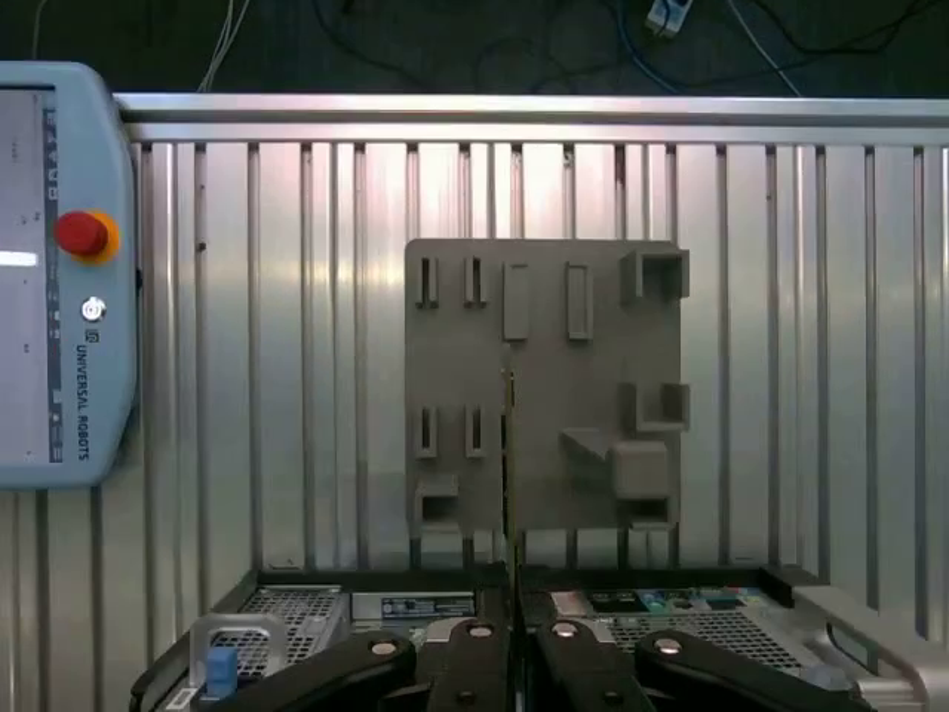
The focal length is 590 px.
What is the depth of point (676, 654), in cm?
10.3
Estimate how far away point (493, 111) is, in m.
0.44
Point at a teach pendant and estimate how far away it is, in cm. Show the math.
Pixel: (60, 267)
Opposite edges: (69, 64), (69, 485)
Apparent size = 485 - 64 = 421 px
Physical size ≈ 29.0 cm
Distance = focal length × physical size / apparent size = 590 × 29.0 / 421 = 40.6 cm
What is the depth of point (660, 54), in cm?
128.3
